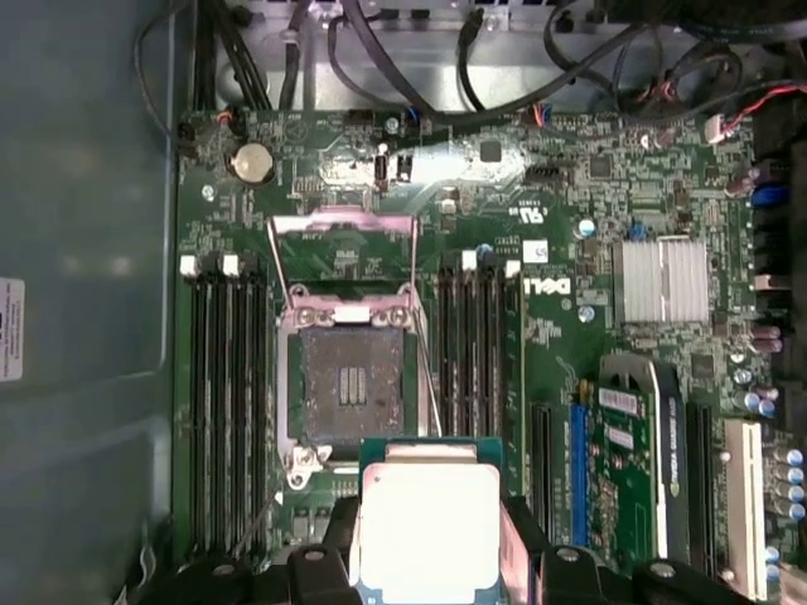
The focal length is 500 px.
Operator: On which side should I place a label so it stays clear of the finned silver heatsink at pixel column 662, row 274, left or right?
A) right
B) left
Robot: B)
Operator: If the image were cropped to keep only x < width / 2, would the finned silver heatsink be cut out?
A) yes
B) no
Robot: A)
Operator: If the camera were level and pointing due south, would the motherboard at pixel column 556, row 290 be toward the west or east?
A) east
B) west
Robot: B)
